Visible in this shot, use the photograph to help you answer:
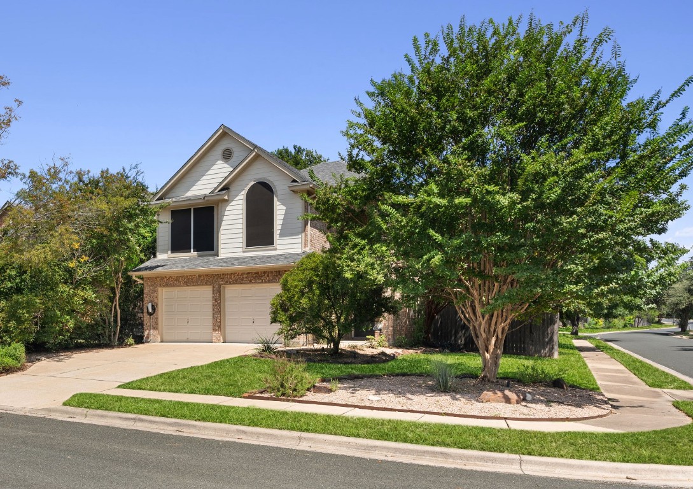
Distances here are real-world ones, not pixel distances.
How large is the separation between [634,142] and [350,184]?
6.15 meters

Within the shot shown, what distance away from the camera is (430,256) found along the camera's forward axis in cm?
966

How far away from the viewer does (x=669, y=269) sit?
30.2 ft

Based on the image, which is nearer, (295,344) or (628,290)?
(628,290)

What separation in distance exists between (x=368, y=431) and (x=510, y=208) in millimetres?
4433

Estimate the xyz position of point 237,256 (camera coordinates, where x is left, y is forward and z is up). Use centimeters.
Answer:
(426, 2130, -49)

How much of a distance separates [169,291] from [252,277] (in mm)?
4264

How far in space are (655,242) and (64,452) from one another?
10.4 metres

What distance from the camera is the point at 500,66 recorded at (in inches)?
431

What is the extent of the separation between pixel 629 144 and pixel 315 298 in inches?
346

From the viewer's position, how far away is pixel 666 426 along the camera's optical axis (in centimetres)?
844

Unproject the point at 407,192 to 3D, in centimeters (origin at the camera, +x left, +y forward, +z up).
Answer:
(-135, 1200, 114)

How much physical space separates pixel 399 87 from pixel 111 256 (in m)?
13.1

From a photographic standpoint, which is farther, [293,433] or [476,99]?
[476,99]

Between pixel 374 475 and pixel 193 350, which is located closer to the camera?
pixel 374 475

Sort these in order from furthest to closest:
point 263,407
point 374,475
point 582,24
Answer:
1. point 582,24
2. point 263,407
3. point 374,475

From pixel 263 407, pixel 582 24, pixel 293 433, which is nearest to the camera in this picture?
pixel 293 433

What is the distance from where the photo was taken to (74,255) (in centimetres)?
1905

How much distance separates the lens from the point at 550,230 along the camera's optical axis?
9555mm

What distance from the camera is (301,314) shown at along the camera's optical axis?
15.8 m

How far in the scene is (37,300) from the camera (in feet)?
54.2

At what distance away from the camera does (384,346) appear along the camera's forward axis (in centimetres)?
1959

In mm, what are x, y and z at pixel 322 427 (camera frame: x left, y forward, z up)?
(355, 8000, -2689)
